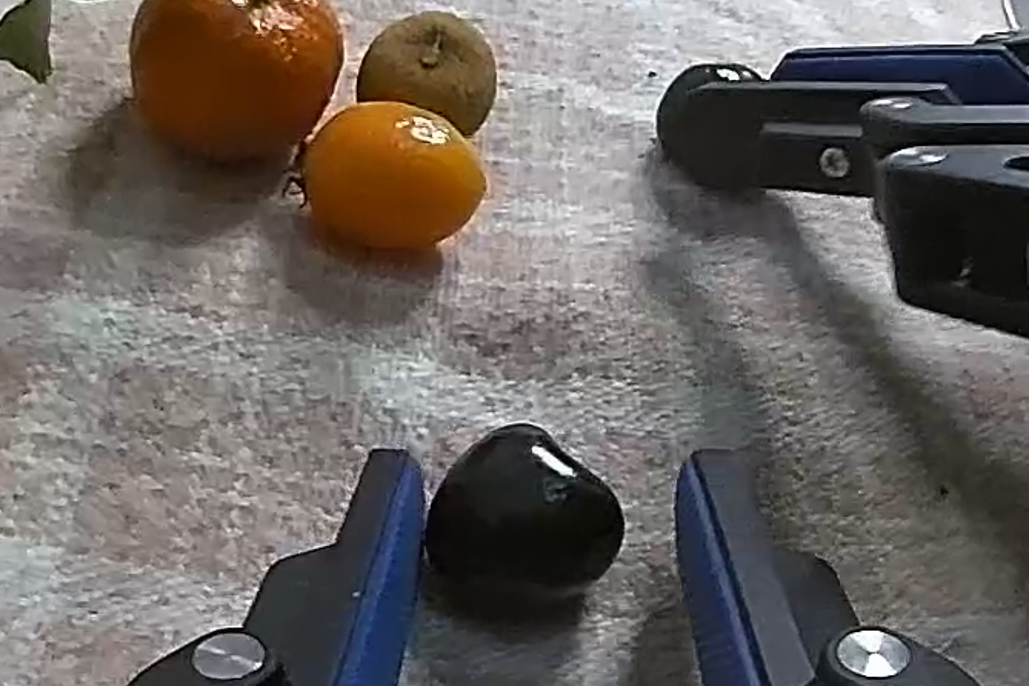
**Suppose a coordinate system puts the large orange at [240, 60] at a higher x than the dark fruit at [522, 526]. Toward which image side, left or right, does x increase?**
Left

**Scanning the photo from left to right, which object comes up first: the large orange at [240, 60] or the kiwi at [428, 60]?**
The large orange

